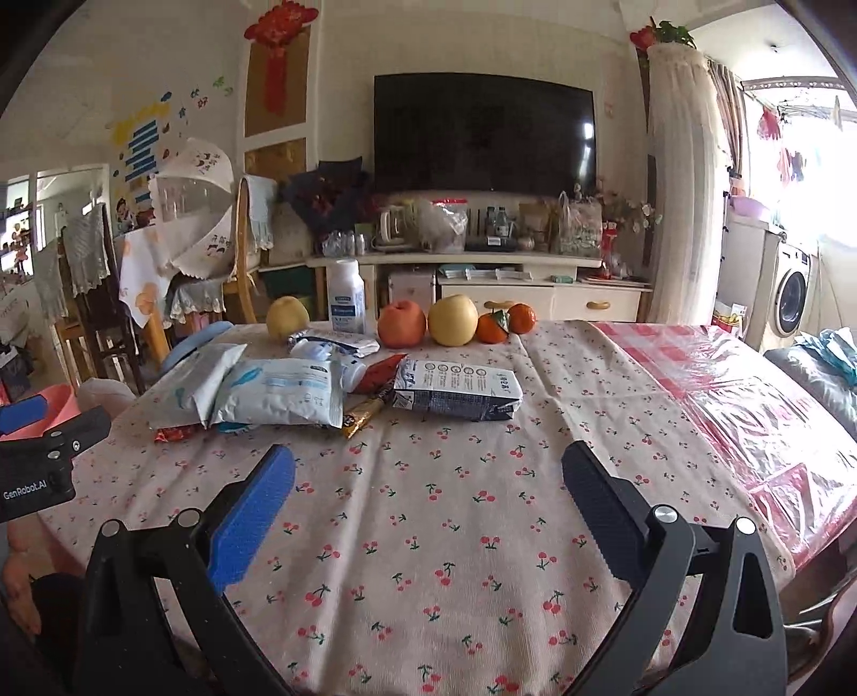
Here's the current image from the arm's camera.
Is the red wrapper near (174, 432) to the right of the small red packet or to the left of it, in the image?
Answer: left
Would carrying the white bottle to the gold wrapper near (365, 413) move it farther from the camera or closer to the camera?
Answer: closer
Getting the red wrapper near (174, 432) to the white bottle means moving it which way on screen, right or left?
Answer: right
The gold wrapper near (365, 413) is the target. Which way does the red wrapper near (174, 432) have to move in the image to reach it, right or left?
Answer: right
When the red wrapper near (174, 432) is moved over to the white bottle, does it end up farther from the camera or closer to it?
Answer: farther
